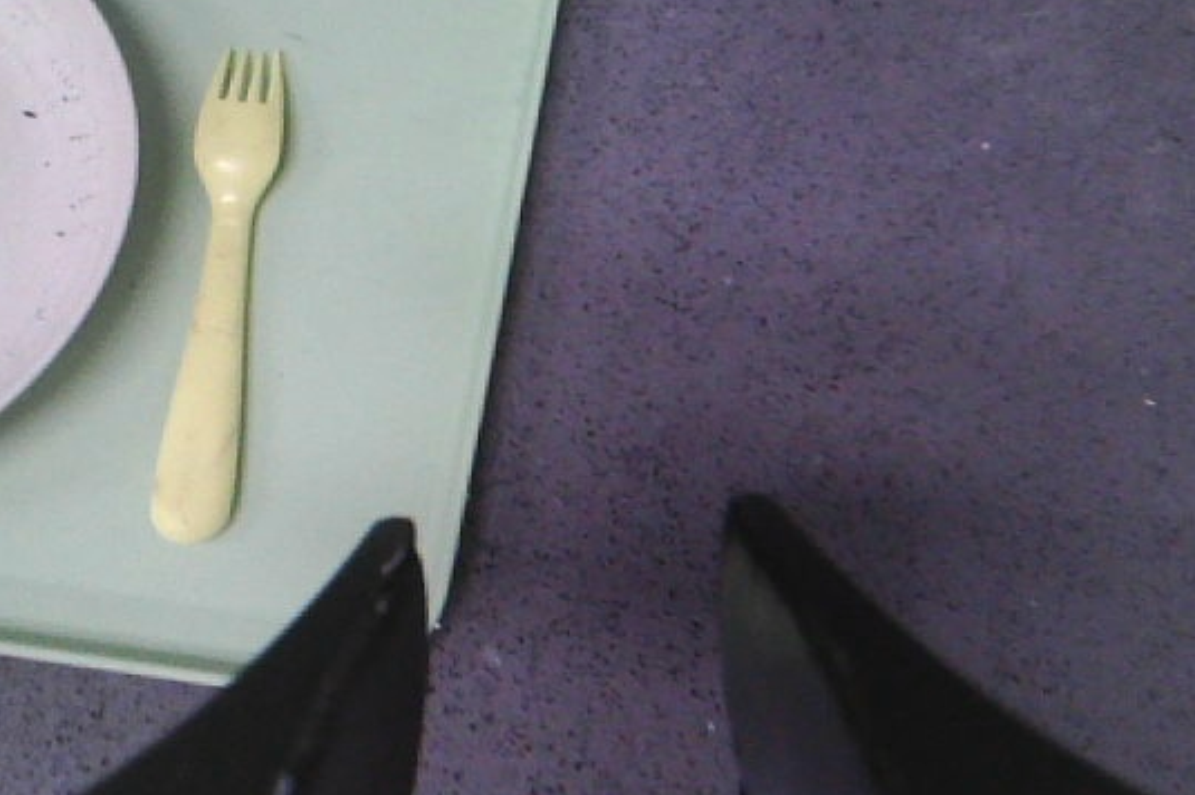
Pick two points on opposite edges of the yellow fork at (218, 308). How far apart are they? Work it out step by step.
Real span ≈ 15.5 cm
Edge pixels: (191, 541), (248, 53)
Apparent span = √((248 − 191)² + (541 − 53)²) = 491 px
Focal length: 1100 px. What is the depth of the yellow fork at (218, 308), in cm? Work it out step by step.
Distance = focal length × real span / apparent span = 1100 × 15.5 / 491 = 34.7 cm
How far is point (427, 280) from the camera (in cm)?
34.7
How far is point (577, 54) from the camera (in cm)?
38.2
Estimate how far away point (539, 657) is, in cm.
32.1
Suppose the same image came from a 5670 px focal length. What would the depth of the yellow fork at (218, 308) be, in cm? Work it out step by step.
Distance = focal length × real span / apparent span = 5670 × 15.5 / 491 = 179.0 cm
